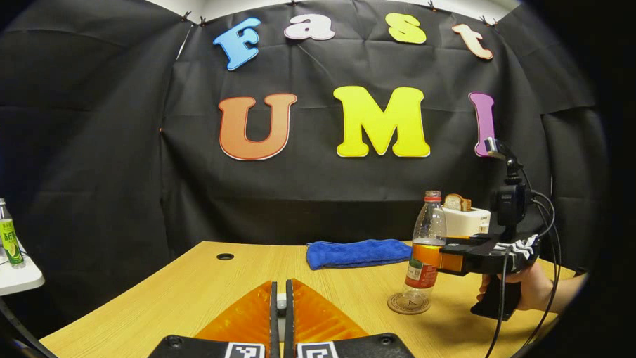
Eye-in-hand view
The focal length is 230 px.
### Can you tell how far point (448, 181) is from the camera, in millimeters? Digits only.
750

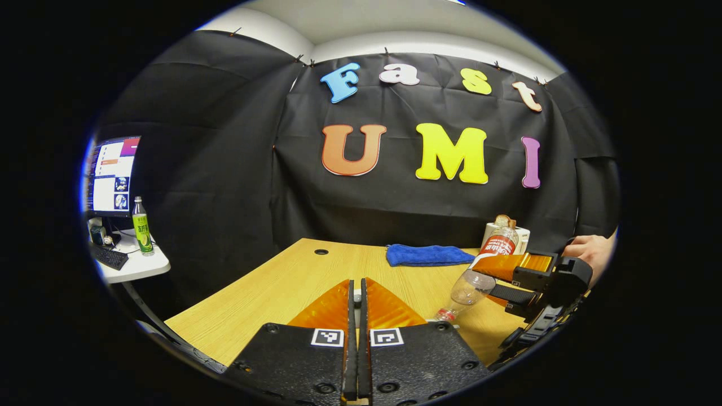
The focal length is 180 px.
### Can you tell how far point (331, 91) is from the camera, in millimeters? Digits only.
856

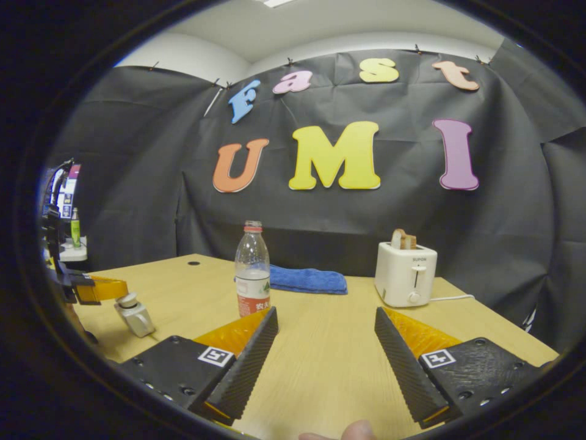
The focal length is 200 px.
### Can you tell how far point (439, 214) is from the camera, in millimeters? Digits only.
489

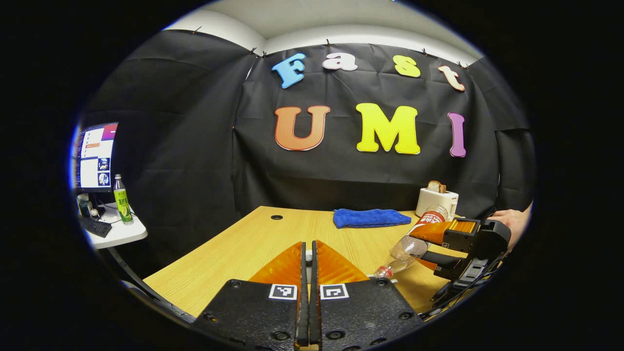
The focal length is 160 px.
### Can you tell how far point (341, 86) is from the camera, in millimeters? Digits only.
760

